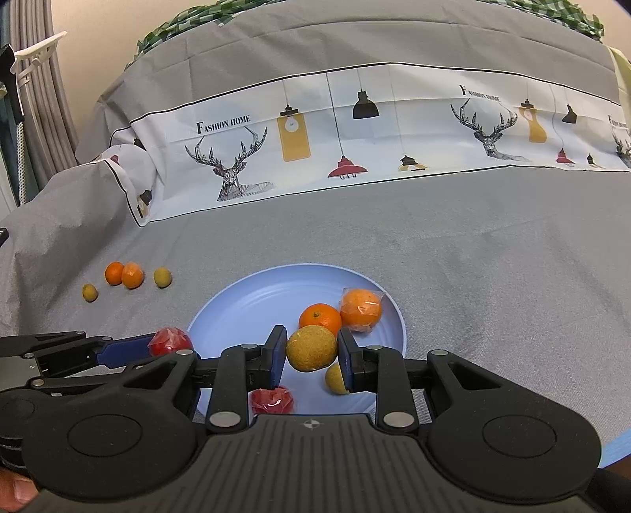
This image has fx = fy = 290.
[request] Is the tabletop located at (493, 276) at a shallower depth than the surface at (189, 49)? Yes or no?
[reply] Yes
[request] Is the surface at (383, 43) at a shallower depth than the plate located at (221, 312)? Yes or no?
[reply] No
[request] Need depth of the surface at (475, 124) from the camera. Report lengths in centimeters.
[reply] 56.3 cm
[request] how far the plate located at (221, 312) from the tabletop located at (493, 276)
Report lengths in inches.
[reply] 11.9 in
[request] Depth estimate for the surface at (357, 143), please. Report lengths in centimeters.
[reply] 61.3 cm
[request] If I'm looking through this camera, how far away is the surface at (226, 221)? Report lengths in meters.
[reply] 0.506 m
